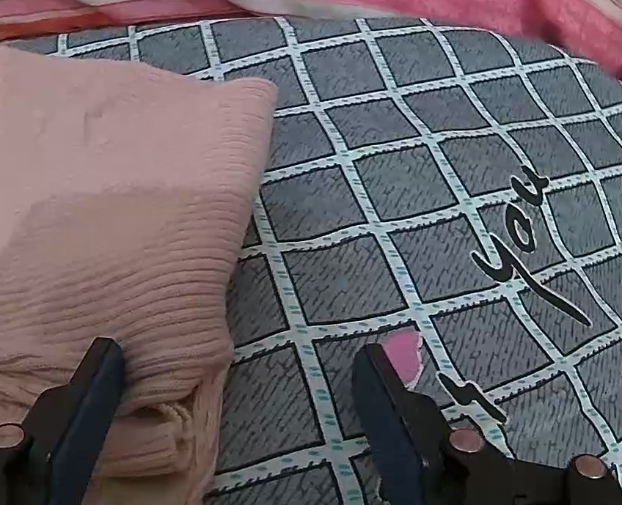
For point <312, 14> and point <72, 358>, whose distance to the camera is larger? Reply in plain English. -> Comparing how far point <312, 14> and point <72, 358> are from the camera, the farther is point <312, 14>.
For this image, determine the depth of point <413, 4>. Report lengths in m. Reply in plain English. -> From where the picture was taken, point <413, 4> is about 0.254 m away.
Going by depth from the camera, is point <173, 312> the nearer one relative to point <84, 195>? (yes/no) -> Yes.
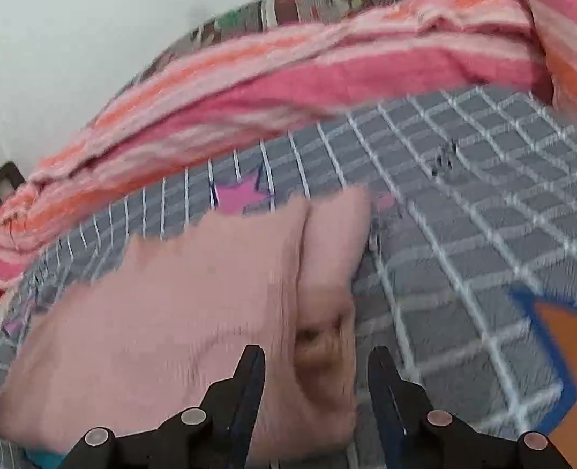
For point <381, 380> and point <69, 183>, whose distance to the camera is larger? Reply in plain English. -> Comparing how far point <381, 380> and point <69, 183> are from the camera, the farther is point <69, 183>.
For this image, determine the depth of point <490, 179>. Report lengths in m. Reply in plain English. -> From where the picture was taken, point <490, 179> is about 0.261 m away.
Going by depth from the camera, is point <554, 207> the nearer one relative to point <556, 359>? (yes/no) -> No.
